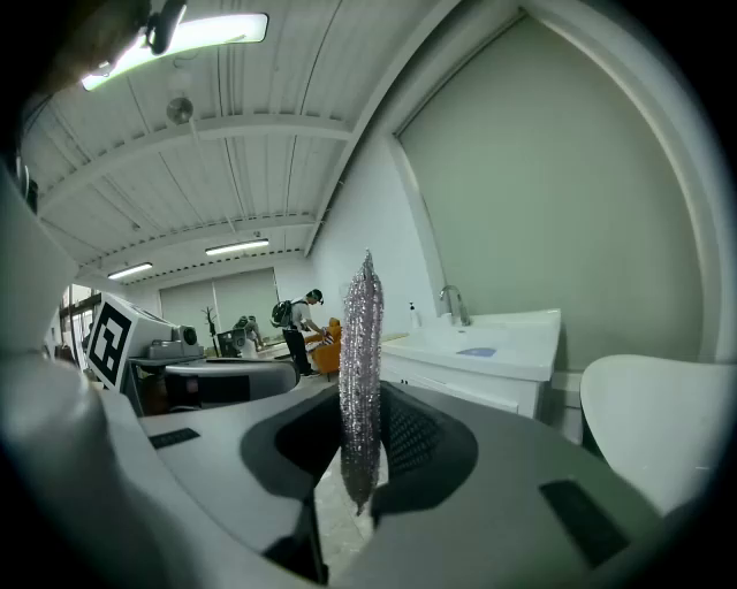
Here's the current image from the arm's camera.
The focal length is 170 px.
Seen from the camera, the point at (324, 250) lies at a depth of 3401 mm.
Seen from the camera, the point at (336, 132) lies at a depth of 1325 mm.
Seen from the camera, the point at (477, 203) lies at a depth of 935 mm.
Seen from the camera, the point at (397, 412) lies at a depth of 74 mm.
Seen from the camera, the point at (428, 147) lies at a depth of 1118 mm.
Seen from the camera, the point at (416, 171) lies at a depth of 1298 mm.
